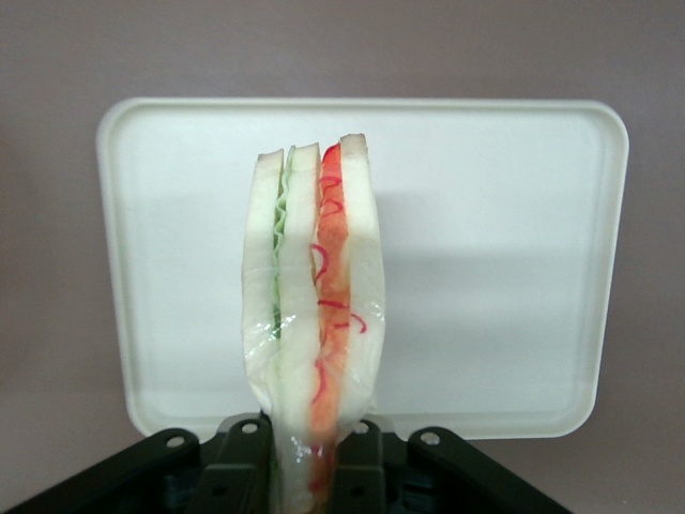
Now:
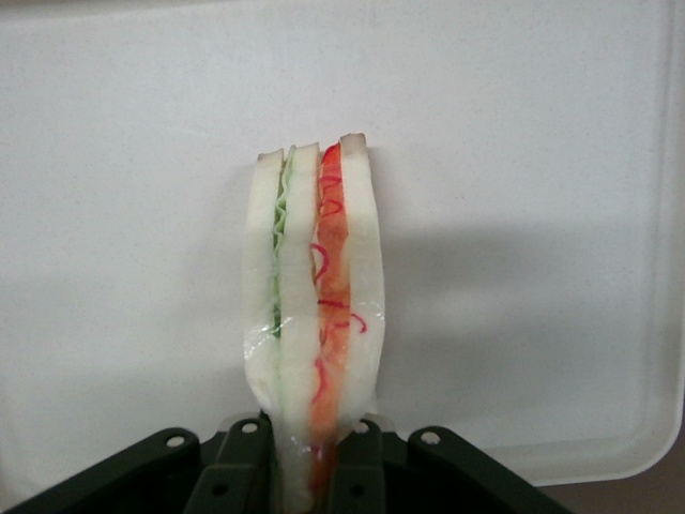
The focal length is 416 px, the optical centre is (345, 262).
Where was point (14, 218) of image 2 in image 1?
[180, 233]
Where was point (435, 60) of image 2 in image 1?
[461, 161]
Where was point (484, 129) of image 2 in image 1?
[487, 205]
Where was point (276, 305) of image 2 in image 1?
moved
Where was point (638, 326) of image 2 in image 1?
[573, 337]
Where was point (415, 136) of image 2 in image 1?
[445, 205]
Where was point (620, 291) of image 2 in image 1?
[564, 314]
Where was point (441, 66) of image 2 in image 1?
[465, 165]
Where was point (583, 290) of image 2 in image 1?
[541, 311]
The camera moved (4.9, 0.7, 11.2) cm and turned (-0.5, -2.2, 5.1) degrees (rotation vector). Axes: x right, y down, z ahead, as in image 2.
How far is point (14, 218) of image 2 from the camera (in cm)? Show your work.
Match in image 1: (180, 233)
Lens distortion: small
Without the rotation = (180, 233) rotated by (0.5, 2.2, -5.1) degrees = (196, 244)
Shift in x = 196 - 14 = 182 px
Pixels from centre = 196 - 345 = -149 px
Depth = (focal length * move right - pixels from centre * move ahead) / shift = (416 * 4.9 - (-149) * 11.2) / 182 = (2038.4 - (-1668.8)) / 182 = 3707.2 / 182 = 20.4 cm
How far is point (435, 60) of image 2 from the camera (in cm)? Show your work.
Match in image 1: (461, 161)
Lens distortion: small
Without the rotation = (461, 161) rotated by (0.5, 2.2, -5.1) degrees = (469, 145)
Shift in y = 145 - 60 = 85 px
Pixels from centre = 145 - 262 = -117 px
Depth = (focal length * move down - pixels from centre * move ahead) / shift = (416 * 0.7 - (-117) * 11.2) / 85 = (291.2 - (-1310.4)) / 85 = 1601.6 / 85 = 18.8 cm
